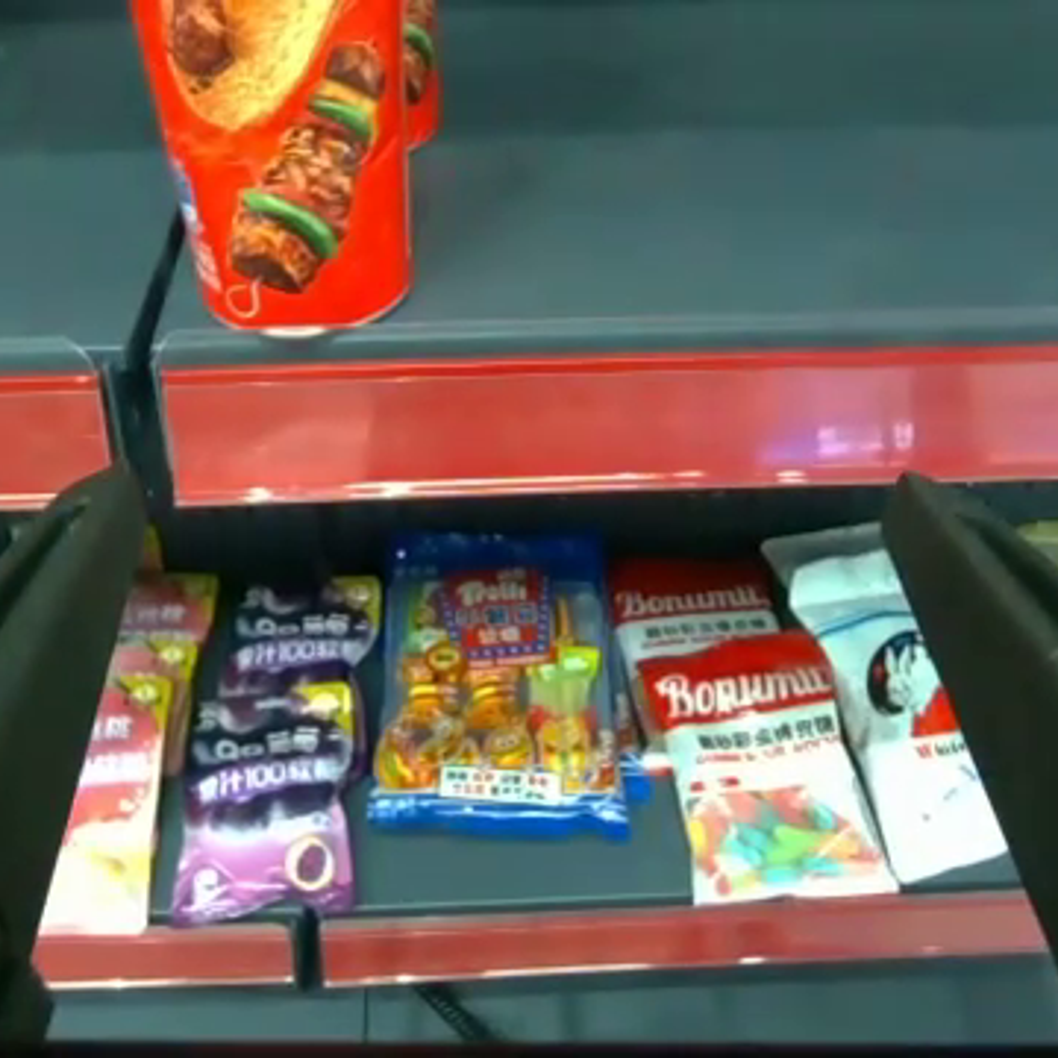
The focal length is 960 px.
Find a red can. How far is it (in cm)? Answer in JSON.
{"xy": [277, 72], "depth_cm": 22.3}
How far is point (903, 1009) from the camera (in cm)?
88.7
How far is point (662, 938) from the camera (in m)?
0.573
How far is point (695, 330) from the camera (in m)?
0.271
